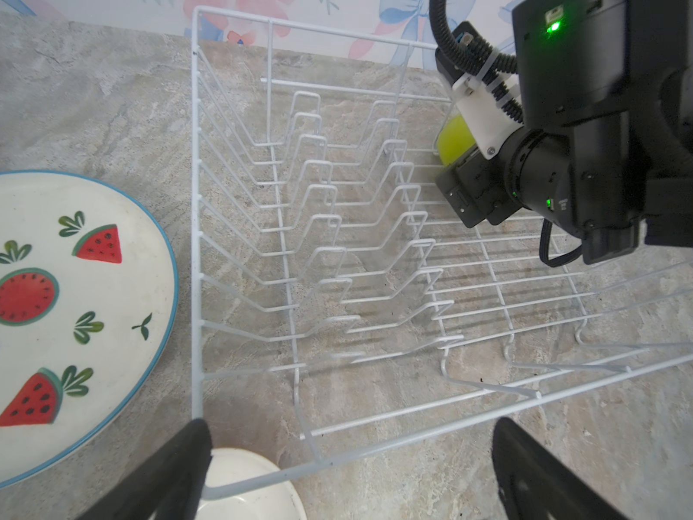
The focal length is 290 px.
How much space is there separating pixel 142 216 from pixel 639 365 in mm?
567

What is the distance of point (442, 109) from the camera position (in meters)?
0.459

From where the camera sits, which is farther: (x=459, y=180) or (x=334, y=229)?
(x=334, y=229)

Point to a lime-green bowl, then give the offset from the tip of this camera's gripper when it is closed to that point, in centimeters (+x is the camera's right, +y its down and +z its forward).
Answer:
(453, 140), offset (13.4, -19.3, 27.3)

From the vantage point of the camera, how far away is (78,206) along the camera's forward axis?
0.796ft

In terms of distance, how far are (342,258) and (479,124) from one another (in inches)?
6.77

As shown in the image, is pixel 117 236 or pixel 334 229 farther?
pixel 334 229

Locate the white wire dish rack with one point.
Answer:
(392, 418)

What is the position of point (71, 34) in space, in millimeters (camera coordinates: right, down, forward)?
(-325, -250, 358)

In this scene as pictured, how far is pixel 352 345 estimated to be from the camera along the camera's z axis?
28.4 cm

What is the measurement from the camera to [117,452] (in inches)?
8.51

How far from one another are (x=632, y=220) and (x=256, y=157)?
33.6 centimetres

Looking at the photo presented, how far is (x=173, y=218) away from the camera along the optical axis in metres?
0.295

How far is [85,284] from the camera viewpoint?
0.739ft

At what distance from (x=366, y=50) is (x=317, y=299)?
0.389 m

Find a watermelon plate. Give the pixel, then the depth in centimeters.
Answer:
[33, 315], 21.1 centimeters

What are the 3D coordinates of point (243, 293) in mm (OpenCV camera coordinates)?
(-99, 30, 281)

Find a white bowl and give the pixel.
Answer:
(248, 491)

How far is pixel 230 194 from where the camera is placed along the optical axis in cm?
31.5

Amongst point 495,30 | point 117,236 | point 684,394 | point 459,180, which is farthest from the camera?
point 495,30

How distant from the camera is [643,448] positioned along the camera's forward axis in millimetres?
308
